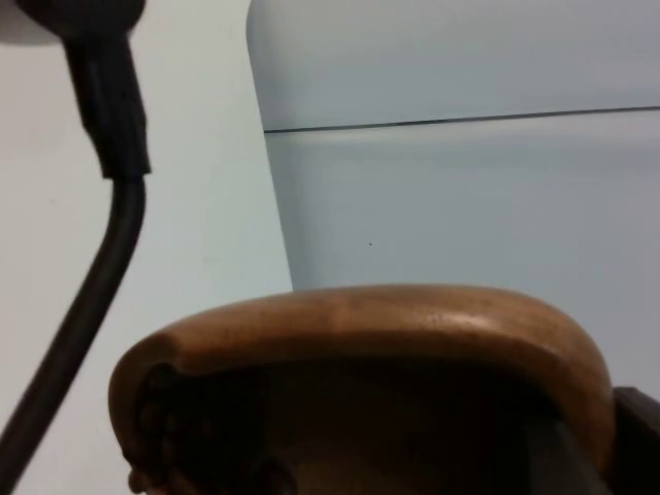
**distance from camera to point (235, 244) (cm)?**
Approximately 54.0 cm.

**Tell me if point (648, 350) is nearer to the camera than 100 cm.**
Yes

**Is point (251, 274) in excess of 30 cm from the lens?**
Yes

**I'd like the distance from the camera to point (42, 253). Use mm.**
It's 377 mm away.

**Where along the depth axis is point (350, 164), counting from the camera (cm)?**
56.8 cm or so.

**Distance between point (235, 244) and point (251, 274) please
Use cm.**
Estimated: 3.5 cm.

